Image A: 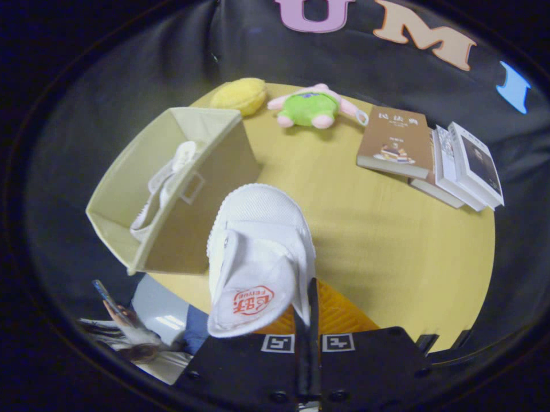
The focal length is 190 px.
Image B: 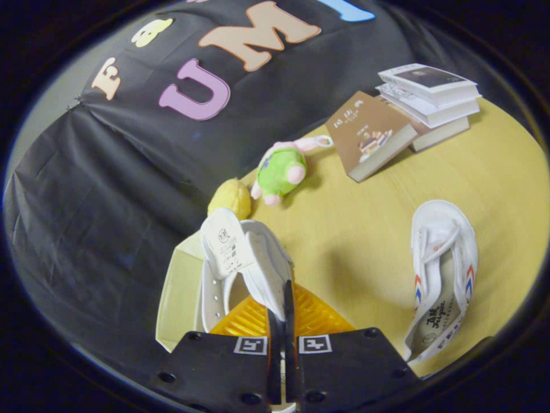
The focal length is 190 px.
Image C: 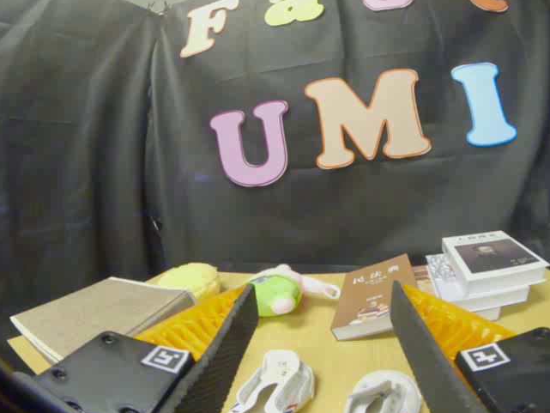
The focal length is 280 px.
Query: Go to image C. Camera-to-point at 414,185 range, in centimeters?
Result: Estimated at 81 centimetres.
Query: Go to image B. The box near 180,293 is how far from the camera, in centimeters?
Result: Depth: 34 centimetres.
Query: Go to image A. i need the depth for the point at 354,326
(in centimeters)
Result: Estimated at 7 centimetres.
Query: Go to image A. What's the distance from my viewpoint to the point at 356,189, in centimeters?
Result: That's 36 centimetres.
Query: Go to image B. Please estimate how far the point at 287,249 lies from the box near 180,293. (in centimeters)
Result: I get 26 centimetres.
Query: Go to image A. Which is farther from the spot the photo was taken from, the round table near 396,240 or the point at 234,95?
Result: the point at 234,95
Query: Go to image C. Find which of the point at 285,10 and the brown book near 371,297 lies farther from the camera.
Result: That's the point at 285,10.
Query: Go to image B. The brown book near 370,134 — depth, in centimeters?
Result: Looks like 30 centimetres.
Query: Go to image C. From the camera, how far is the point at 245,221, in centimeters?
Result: That's 104 centimetres.
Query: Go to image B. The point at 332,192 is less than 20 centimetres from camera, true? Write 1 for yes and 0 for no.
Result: 0
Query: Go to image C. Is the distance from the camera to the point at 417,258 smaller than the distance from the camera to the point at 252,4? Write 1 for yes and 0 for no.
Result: 1
